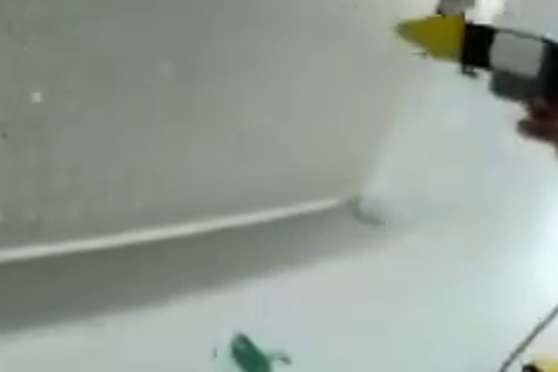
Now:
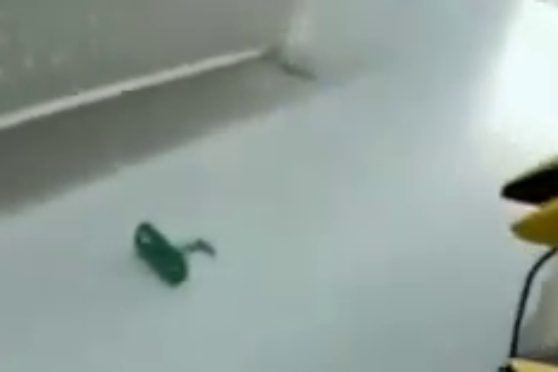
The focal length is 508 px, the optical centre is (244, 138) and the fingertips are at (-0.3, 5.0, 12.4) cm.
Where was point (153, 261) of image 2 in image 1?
[244, 364]
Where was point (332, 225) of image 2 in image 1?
[386, 351]
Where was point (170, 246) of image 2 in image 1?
[260, 354]
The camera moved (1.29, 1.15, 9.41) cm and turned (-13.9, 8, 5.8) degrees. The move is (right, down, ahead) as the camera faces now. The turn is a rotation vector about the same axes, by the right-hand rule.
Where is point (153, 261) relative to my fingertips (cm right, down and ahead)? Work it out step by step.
In image 1: (244, 364)
Lens distortion: too large to triangulate
Depth ≈ 30.0 cm
Right of the camera ≈ -5.5 cm
Down from the camera ≈ 7.5 cm
From the fingertips = (right, down, depth) − fingertips = (-5.5, 7.5, 30.0) − (-0.3, 5.0, 12.4) = (-5.2, 2.5, 17.6) cm
Between the fingers? no
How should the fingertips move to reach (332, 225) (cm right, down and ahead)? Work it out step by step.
In image 1: (386, 351)
Lens distortion: too large to triangulate
Depth ≈ 37.3 cm
Right of the camera ≈ 6.6 cm
Down from the camera ≈ 6.5 cm
From the fingertips = (right, down, depth) − fingertips = (6.6, 6.5, 37.3) − (-0.3, 5.0, 12.4) = (6.9, 1.5, 24.9) cm
Between the fingers? no
